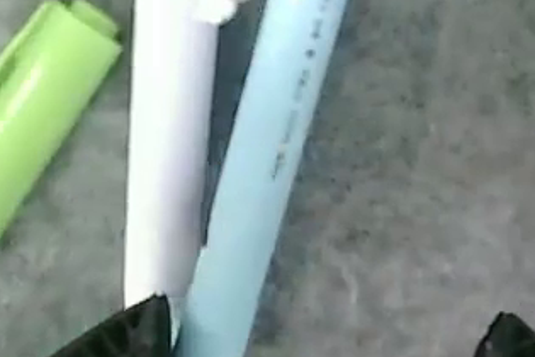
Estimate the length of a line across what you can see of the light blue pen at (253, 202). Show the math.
Real span: about 1.0 cm
Edge pixels: (216, 192), (283, 211)
Span in the image = sqrt((283 - 216)^2 + (211 - 192)^2) = 70 px
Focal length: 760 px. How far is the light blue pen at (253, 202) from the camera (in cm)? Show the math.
Distance from the camera = focal length * real span / span in the image = 760 * 1.0 / 70 = 10.9 cm
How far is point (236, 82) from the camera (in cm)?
12.4
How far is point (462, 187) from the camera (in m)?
0.13
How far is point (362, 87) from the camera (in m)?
0.12
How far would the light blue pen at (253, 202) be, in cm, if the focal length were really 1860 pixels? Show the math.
Distance from the camera = focal length * real span / span in the image = 1860 * 1.0 / 70 = 26.6 cm
